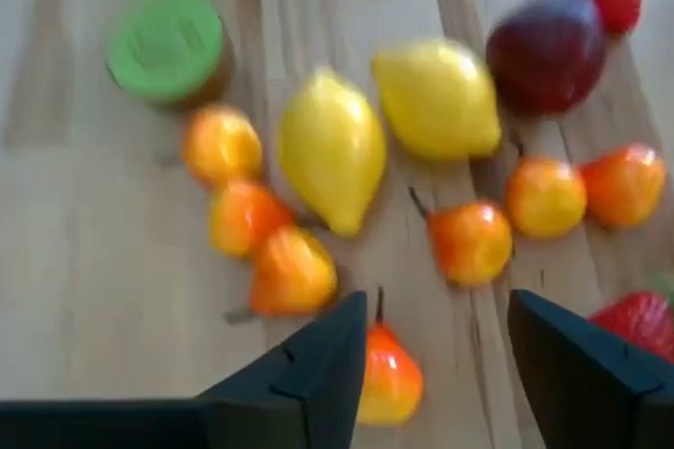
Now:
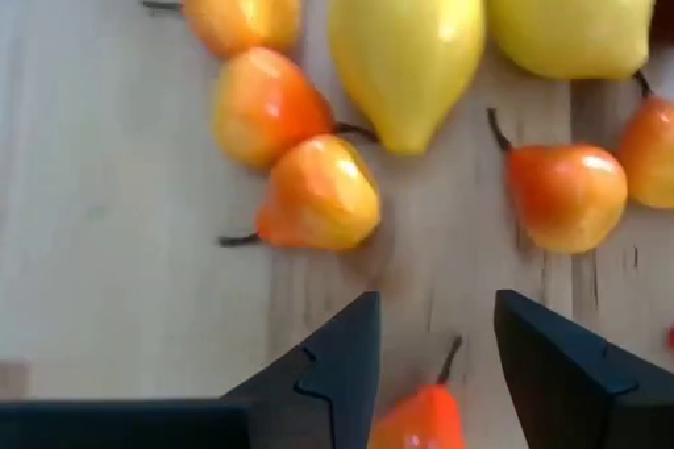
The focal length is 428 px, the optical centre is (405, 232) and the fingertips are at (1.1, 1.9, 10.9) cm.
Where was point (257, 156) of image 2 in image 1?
[242, 252]
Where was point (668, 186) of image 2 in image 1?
[541, 221]
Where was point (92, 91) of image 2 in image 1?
[127, 226]
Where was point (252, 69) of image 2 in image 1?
[231, 195]
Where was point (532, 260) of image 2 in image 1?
[461, 293]
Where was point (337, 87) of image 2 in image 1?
[295, 192]
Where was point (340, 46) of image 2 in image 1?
[287, 166]
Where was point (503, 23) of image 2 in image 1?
[399, 132]
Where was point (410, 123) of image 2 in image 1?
[343, 210]
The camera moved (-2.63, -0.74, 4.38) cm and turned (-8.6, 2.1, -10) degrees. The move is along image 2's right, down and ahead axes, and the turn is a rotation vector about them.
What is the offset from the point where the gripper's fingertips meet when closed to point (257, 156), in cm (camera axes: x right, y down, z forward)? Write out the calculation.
Match in image 1: (242, 252)
Lens distortion: small
Without the rotation = (242, 252) rotated by (8.6, -2.1, 10) degrees = (227, 157)
Disparity in x = 227 - 257 = -30 px
Pixels from centre = 227 - 405 = -178 px
Depth = (focal length * move right - pixels from centre * move ahead) / disparity = (428 * (-2.63) - (-178) * 4.38) / (-30) = (-1125.64 - (-779.64)) / (-30) = -346 / (-30) = 11.5 cm
Right of the camera = (x - centre x) * depth / focal length = (257 - 405) * 11.5 / 428 = -4.0 cm
Down from the camera = (y - centre y) * depth / focal length = (156 - 232) * 11.5 / 428 = -2.0 cm
From the fingertips = (right, down, depth) - fingertips = (-4.0, -2.0, 11.5) - (1.1, 1.9, 10.9) = (-5.1, -3.9, 0.6) cm
Would closing now pinch that exact spot? no
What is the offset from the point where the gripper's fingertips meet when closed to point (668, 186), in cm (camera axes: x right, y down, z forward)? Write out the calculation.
Match in image 1: (541, 221)
Lens distortion: small
Without the rotation = (541, 221) rotated by (8.6, -2.1, 10) degrees = (531, 179)
Disparity in x = 531 - 668 = -137 px
Pixels from centre = 531 - 405 = 126 px
Depth = (focal length * move right - pixels from centre * move ahead) / disparity = (428 * (-2.63) - 126 * 4.38) / (-137) = (-1125.64 - 551.88) / (-137) = -1677.52 / (-137) = 12.2 cm
Right of the camera = (x - centre x) * depth / focal length = (668 - 405) * 12.2 / 428 = 7.5 cm
Down from the camera = (y - centre y) * depth / focal length = (186 - 232) * 12.2 / 428 = -1.3 cm
From the fingertips = (right, down, depth) - fingertips = (7.5, -1.3, 12.2) - (1.1, 1.9, 10.9) = (6.4, -3.2, 1.3) cm
Would closing now pinch that exact spot? no
